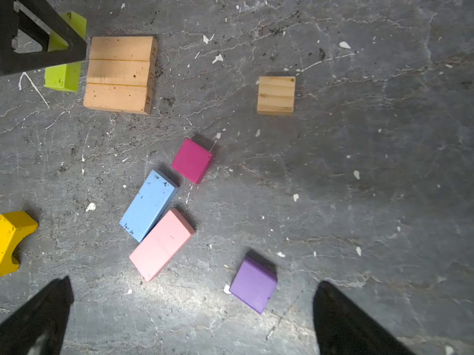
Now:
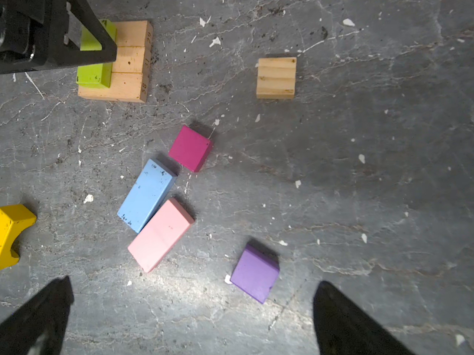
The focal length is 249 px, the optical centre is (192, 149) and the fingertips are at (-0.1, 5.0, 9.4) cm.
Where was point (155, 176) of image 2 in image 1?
[158, 186]
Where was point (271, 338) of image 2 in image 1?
[268, 348]
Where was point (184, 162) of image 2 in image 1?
[186, 173]
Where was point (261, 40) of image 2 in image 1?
[261, 59]
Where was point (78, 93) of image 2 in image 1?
[83, 103]
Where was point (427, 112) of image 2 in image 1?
[418, 132]
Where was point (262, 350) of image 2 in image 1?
out of view
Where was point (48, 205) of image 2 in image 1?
[50, 212]
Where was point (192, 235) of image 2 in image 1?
[193, 245]
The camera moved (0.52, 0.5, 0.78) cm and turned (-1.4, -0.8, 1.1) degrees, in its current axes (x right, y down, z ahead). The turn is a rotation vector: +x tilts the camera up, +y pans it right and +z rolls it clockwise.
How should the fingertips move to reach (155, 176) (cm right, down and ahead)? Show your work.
Match in image 1: (158, 186)
Lens distortion: small
Corrected for the turn = (158, 186) rotated by (1.4, 0.8, -1.1) degrees = (162, 180)
Shift in x = 162 - 155 = 7 px, too small to triangulate
Depth by eye ≈ 22.8 cm
Right of the camera ≈ -3.4 cm
Down from the camera ≈ 2.3 cm
Offset = (right, down, depth) - fingertips = (-3.4, 2.3, 22.8) - (-0.1, 5.0, 9.4) = (-3.3, -2.7, 13.4) cm
Between the fingers? no
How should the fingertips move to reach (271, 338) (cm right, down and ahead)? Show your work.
Match in image 1: (268, 348)
Lens distortion: small
Corrected for the turn = (268, 348) rotated by (1.4, 0.8, -1.1) degrees = (274, 338)
Shift in x = 274 - 271 = 3 px, too small to triangulate
Depth by eye ≈ 20.2 cm
Right of the camera ≈ 6.5 cm
Down from the camera ≈ 14.5 cm
Offset = (right, down, depth) - fingertips = (6.5, 14.5, 20.2) - (-0.1, 5.0, 9.4) = (6.6, 9.5, 10.8) cm
Between the fingers? no
